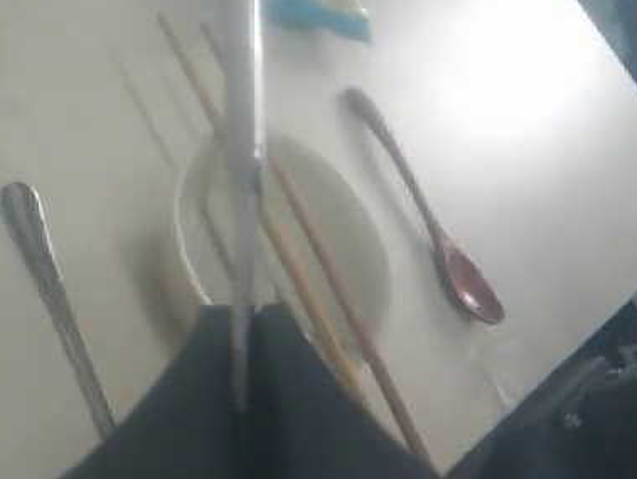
Find the depth of pixel column 310, row 37. Give it in centimetres. Just the number. Answer: 58
Say whether pixel column 555, row 46 sits closer to the lens than pixel column 304, row 270 does. Reply YES or NO. Answer: NO.
Guess how far pixel column 117, row 476 is from the lens. Give it in centimetres. Just the number. Answer: 7
